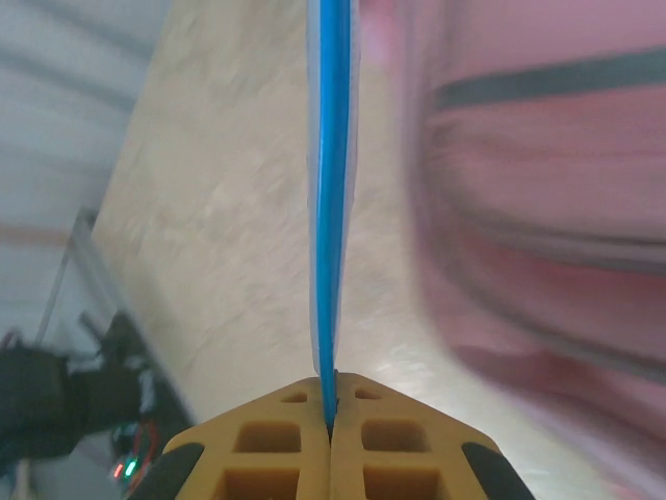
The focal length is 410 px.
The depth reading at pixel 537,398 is 196 mm.
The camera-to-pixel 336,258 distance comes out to 67 mm.
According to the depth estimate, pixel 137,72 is 537 mm from the camera.
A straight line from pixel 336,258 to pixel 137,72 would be 584 mm long.
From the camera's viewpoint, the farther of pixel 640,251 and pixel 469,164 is pixel 469,164.
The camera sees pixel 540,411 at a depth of 195 mm.
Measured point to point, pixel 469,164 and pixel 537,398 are 126 mm apart.
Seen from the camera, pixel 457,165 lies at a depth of 234 mm.
